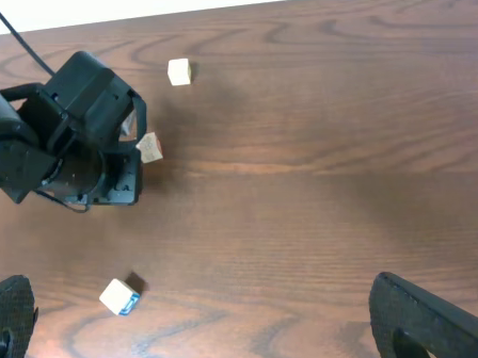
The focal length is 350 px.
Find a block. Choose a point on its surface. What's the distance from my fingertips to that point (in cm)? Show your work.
Where the fingertips would meet: at (195, 301), depth ≈ 9.5 cm
Block: at (120, 297), depth ≈ 40.8 cm
Forward = object depth - fingertip depth = 40.8 - 9.5 = 31.3 cm
Right of the fingertips ≈ -9.0 cm
Down from the fingertips ≈ 11.1 cm
Total distance = √(forward² + right² + down²) = √(31.3² + (-9.0)² + 11.1²) = 34.4 cm
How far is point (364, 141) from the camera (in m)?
0.47
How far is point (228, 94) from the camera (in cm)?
54.7
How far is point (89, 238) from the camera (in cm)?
48.3
